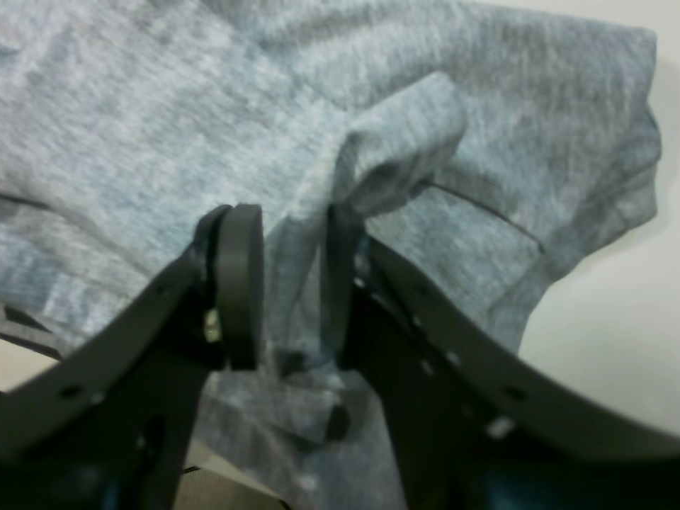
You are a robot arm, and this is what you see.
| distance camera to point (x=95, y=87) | 136 mm |
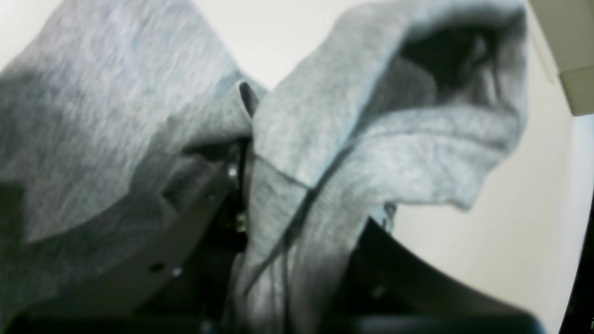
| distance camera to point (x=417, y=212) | 234 mm |
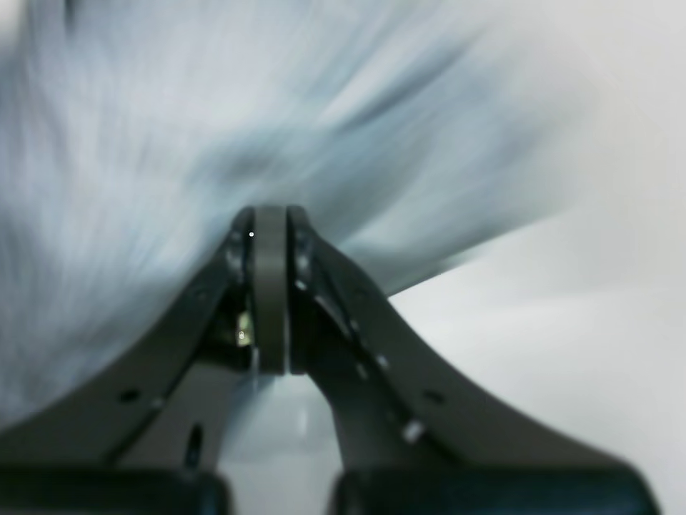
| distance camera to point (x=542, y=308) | 137 mm |
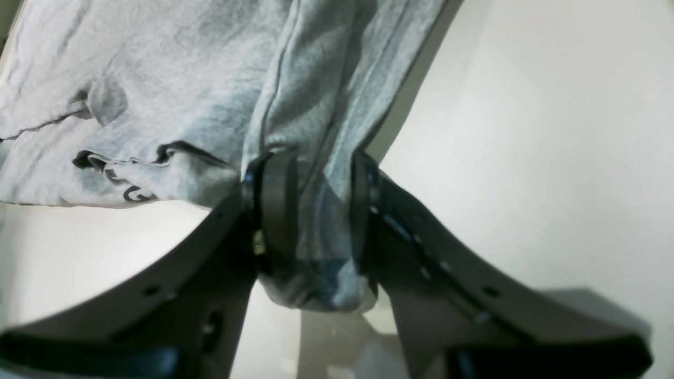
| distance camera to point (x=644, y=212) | 75 mm |
